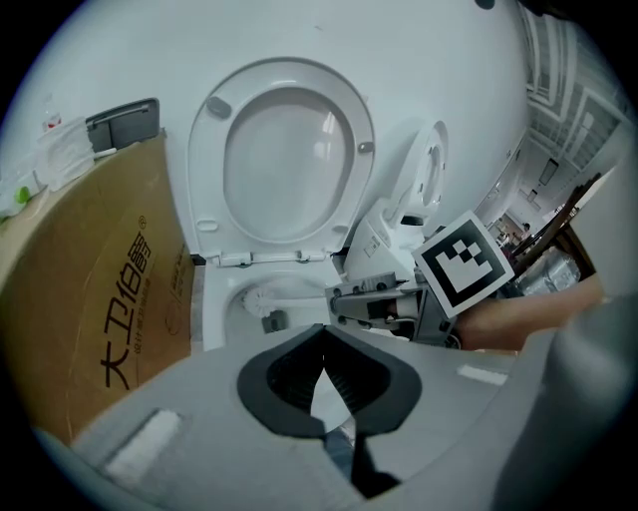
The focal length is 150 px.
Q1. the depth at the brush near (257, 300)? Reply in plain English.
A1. The brush near (257, 300) appears at a camera distance of 40.7cm.

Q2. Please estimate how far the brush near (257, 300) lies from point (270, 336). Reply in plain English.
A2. A string stretched from the brush near (257, 300) to point (270, 336) would measure 36.8cm.

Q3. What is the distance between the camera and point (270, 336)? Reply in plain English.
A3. In camera coordinates, point (270, 336) has a depth of 8.4cm.

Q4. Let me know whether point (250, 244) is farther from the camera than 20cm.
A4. Yep

